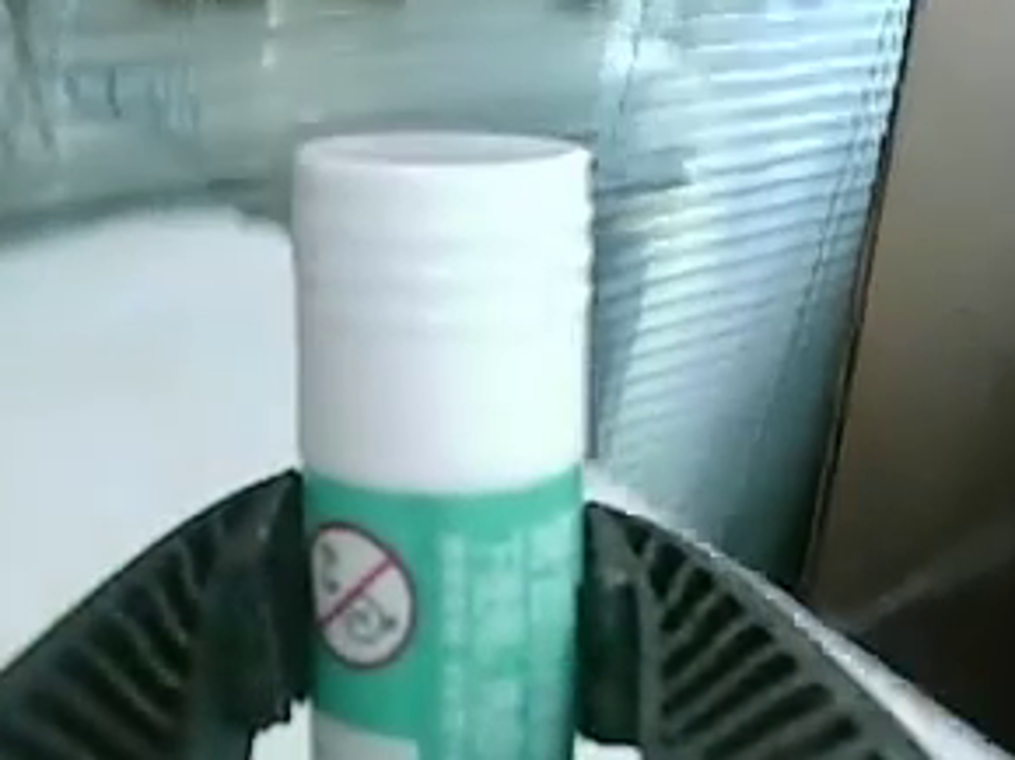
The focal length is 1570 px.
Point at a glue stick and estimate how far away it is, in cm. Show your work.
Position in the image: (442, 646)
Opposite edges: (316, 632), (575, 632)
Apparent size = 575 − 316 = 259 px
Real size ≈ 2.1 cm
Distance from the camera = focal length × real size / apparent size = 1570 × 2.1 / 259 = 12.7 cm
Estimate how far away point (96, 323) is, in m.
0.72
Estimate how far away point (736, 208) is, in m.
1.15
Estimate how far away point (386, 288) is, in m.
0.12
